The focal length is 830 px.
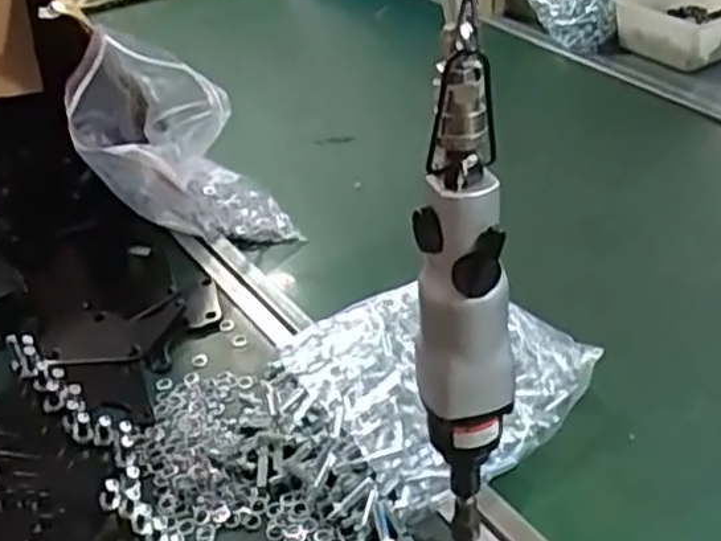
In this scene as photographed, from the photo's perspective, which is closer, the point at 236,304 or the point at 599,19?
the point at 236,304

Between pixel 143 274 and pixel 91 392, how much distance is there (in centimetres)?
18.6

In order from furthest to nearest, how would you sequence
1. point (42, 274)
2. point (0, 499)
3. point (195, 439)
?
point (42, 274) → point (195, 439) → point (0, 499)

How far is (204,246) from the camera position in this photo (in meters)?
0.81

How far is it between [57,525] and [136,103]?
363mm

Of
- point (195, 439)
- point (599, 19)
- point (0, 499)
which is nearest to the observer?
point (0, 499)

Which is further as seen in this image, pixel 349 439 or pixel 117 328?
pixel 117 328

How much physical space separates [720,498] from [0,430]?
1.677ft

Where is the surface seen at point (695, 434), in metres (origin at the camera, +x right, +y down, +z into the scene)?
(0.251, 0.123, 0.614)

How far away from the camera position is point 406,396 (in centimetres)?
60.8

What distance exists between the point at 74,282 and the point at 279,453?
32.8 centimetres

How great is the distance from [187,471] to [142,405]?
83 millimetres

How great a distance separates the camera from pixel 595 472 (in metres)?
0.58

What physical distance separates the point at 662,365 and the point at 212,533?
1.259 ft

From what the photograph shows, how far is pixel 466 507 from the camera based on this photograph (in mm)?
500

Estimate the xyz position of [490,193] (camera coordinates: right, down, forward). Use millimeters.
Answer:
(60, -35, 383)

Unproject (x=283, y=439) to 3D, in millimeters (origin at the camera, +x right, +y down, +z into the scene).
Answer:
(-55, 122, 601)

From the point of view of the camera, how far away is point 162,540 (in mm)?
511

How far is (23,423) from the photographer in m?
0.61

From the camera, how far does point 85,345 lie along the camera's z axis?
0.70 m

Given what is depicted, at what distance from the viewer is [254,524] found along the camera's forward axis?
21.97 inches

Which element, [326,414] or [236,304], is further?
[236,304]

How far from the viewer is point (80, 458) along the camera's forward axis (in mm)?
577
